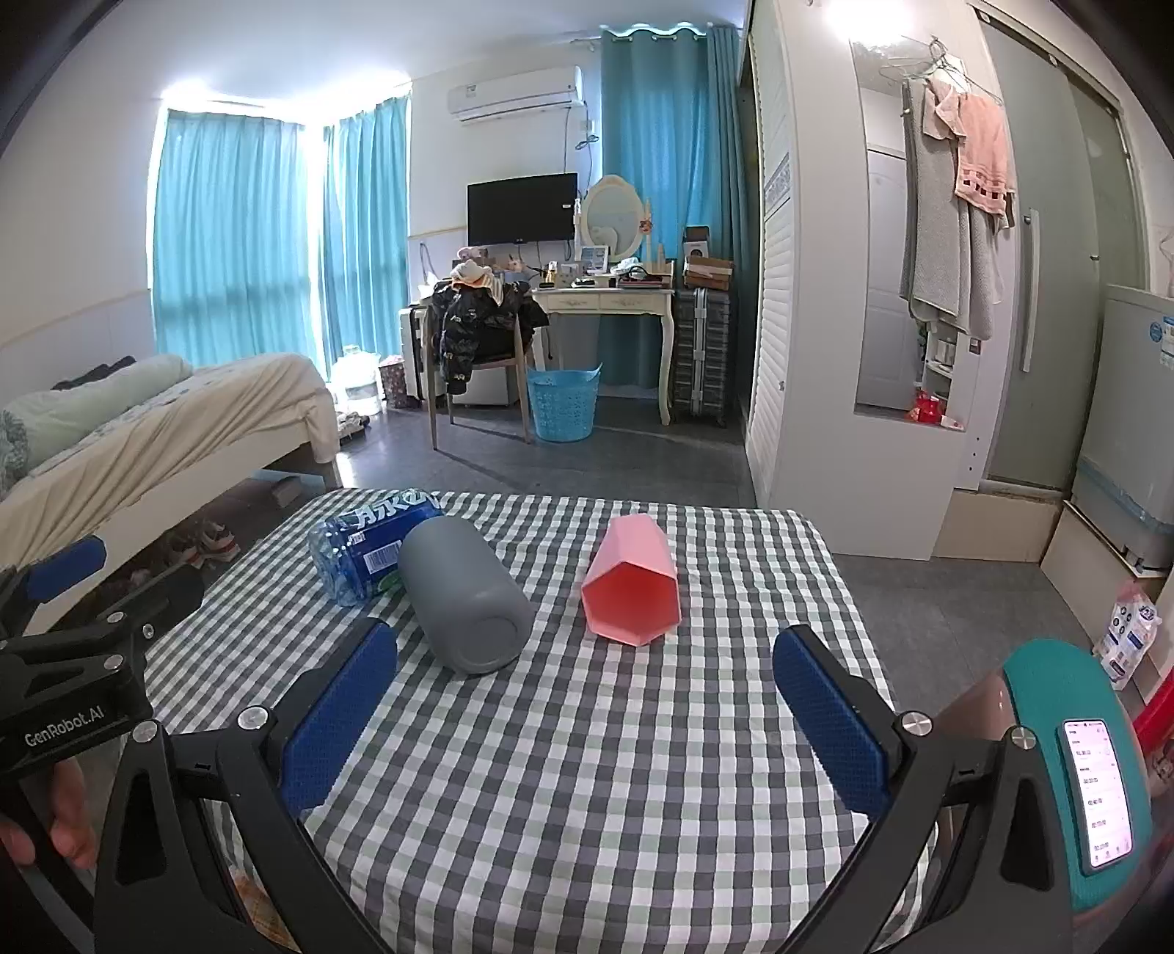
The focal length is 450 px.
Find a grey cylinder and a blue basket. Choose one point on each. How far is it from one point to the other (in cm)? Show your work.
Grey cylinder: at (463, 596), depth ≈ 25.4 cm
Blue basket: at (563, 404), depth ≈ 202.9 cm
Offset in the image plane ≈ 45.9 cm
Depth offset = 202.9 - 25.4 = 177.5 cm
Distance = sqrt(offset in the image plane^2 + depth offset^2) = sqrt(45.9^2 + 177.5^2) = 183.3 cm
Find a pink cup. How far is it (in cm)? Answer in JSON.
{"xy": [633, 582], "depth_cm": 28.1}
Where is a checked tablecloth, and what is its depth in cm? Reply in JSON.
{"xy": [588, 771], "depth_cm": 20.8}
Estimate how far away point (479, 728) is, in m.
0.233
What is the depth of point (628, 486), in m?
1.714
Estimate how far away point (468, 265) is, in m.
1.594
